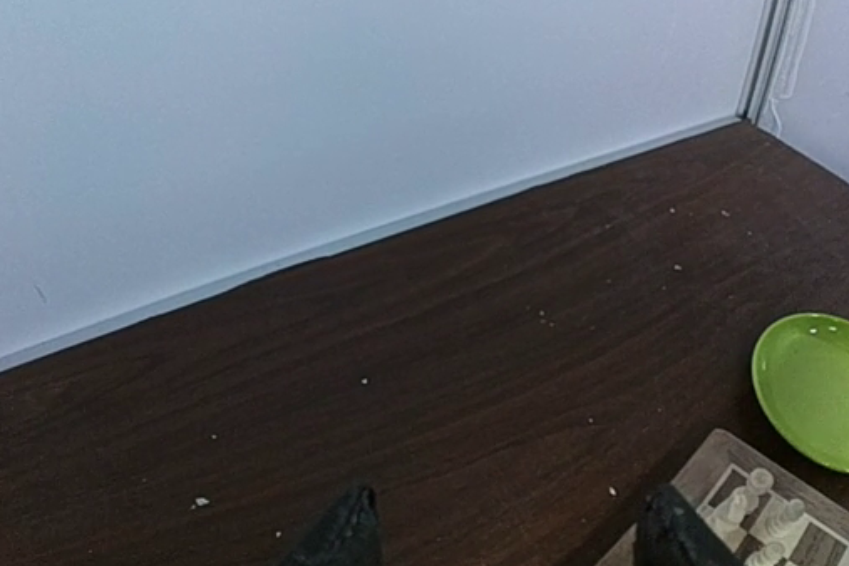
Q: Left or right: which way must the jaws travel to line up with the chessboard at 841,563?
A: right
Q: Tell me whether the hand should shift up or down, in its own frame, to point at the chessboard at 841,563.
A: down
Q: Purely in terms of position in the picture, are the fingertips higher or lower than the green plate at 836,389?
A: lower
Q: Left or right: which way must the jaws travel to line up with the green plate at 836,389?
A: right
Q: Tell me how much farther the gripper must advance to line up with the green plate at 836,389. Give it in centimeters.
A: 22.1 cm
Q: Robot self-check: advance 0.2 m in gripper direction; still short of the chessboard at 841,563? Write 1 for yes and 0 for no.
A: 0
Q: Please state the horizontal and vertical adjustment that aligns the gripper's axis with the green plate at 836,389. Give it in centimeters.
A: right 25.0 cm; down 18.2 cm
